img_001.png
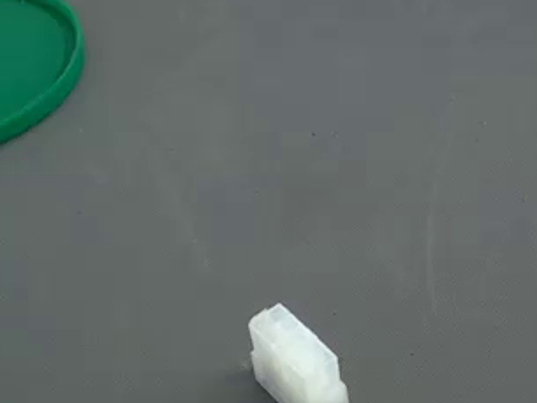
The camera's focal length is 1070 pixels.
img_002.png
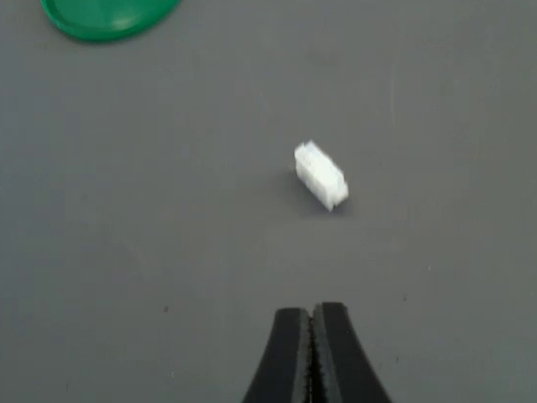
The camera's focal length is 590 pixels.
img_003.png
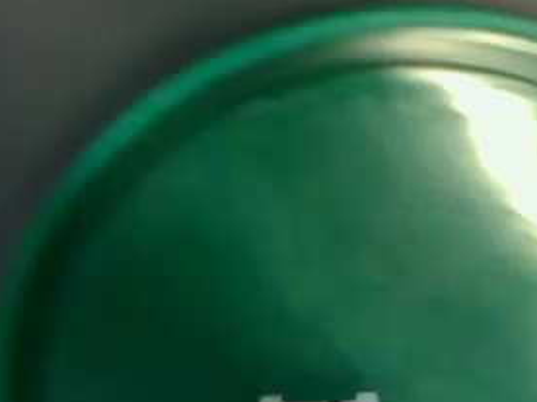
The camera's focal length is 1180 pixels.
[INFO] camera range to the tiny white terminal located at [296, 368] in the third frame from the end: 249 millimeters
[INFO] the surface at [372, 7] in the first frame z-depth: 361 millimeters
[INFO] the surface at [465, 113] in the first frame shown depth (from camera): 322 millimeters
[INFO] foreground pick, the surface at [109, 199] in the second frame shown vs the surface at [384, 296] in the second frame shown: The surface at [384, 296] in the second frame shown
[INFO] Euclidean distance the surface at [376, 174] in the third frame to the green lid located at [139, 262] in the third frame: 27 millimeters
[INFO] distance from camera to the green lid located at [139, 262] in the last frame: 124 millimeters
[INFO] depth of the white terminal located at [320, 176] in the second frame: 260 millimeters
